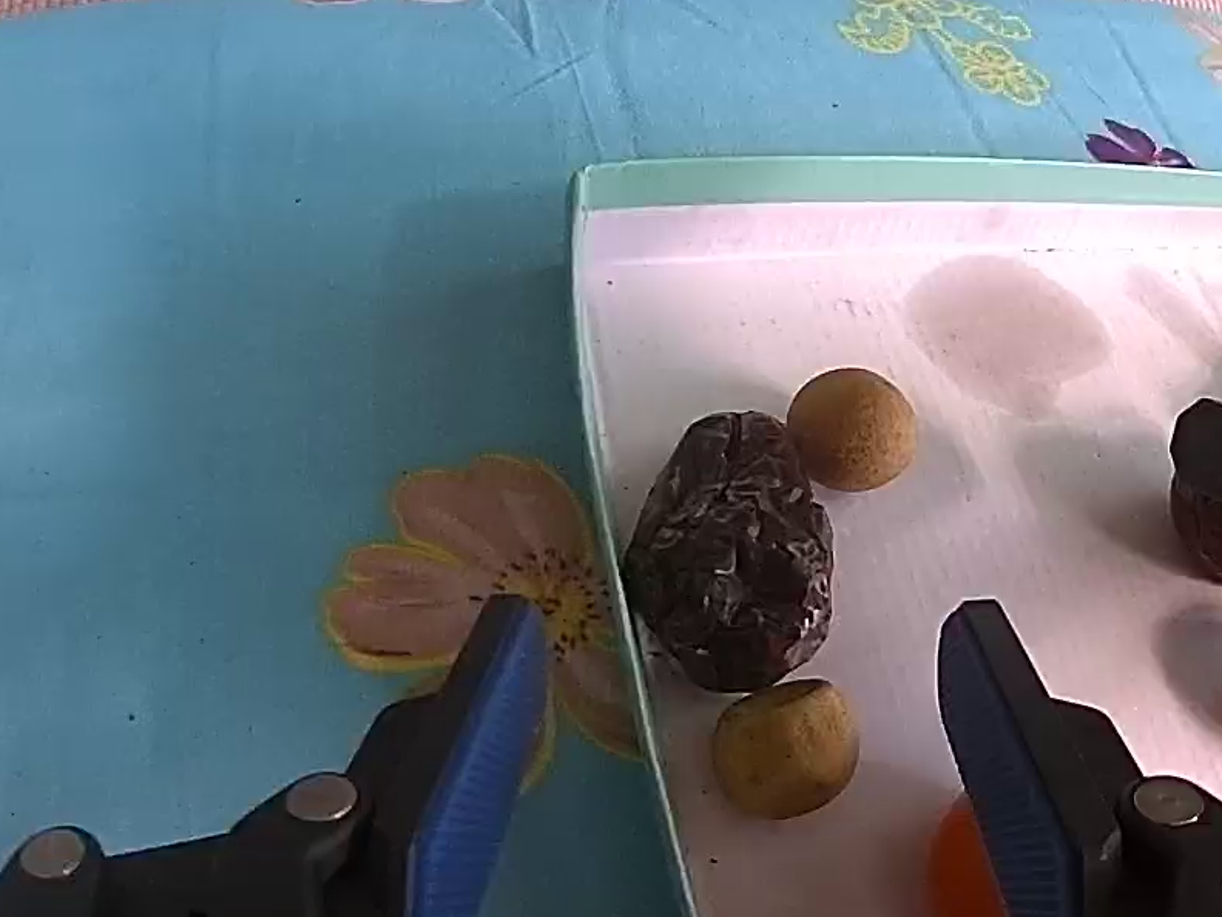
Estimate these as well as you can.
Do you know how wide the dark wrinkled date at <730, 544> is? [cm] A rough figure will do.
4
Tell me the distance from the viewpoint to the blue flowered cloth at <2, 433>. [cm] A rough figure will do.
16
What's the depth to the white tray at <1046, 314>? [cm] A rough figure will do.
25
Estimate the distance between the camera and the dark wrinkled date at <730, 544>. [cm] A rough figure will do.
15
Tell me the distance between the white tray at <1046, 314> and the dark wrinkled date at <730, 544>. [cm] A rough figure will do.
13
